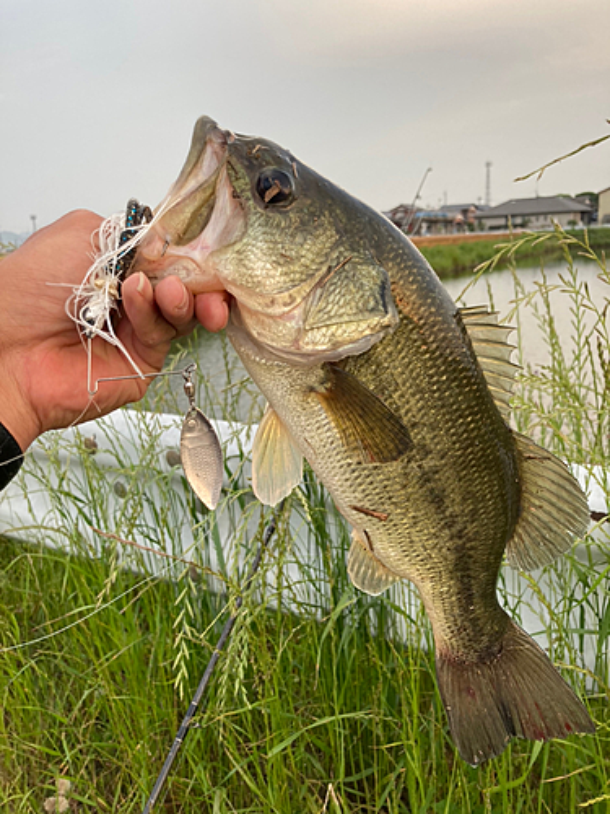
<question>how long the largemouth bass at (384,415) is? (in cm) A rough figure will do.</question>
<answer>37cm</answer>
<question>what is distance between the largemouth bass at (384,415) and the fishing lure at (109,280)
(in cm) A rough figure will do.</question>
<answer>15cm</answer>
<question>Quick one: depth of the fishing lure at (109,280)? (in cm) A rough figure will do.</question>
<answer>40cm</answer>
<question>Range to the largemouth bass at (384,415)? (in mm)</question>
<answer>417mm</answer>
